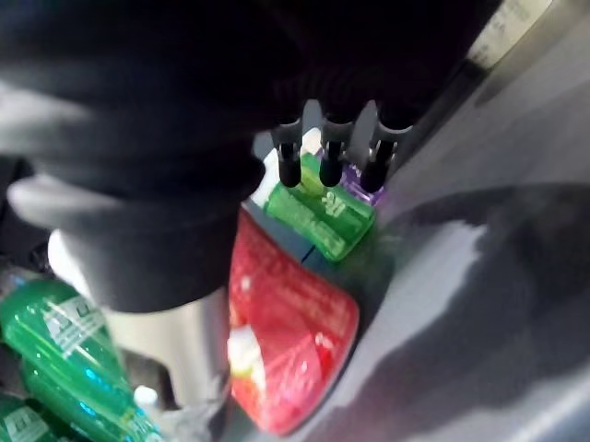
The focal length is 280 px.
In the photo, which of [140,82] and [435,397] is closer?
[140,82]

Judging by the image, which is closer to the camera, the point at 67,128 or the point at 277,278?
the point at 67,128

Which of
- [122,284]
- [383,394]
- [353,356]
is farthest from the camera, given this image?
[353,356]

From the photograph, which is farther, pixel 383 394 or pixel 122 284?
pixel 383 394

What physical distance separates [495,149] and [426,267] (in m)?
0.06

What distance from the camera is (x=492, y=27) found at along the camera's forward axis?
19.8 cm

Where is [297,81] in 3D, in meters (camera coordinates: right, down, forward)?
(0.002, -0.033, 0.060)

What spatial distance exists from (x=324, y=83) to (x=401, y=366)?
8.4 centimetres

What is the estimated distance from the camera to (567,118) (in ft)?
0.29

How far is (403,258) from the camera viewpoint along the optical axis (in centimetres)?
13.6

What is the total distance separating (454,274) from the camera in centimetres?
9.1

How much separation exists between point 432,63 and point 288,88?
36 mm

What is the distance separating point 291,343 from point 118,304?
7.1cm

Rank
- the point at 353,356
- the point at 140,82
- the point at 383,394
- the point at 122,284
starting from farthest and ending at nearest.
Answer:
the point at 353,356 > the point at 383,394 > the point at 122,284 > the point at 140,82

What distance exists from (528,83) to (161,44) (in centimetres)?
17.2

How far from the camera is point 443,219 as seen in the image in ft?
0.41

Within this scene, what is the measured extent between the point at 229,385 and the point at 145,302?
1.63 inches

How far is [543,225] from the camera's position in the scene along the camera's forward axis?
0.232 feet

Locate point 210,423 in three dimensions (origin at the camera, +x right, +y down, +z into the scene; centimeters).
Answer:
(-2.4, 5.8, 8.5)

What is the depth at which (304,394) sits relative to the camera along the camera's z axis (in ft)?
0.36

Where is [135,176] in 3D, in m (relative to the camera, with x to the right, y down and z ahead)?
(-0.026, -0.010, 0.047)

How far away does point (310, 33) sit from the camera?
1.95 inches

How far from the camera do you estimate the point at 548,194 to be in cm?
7.6
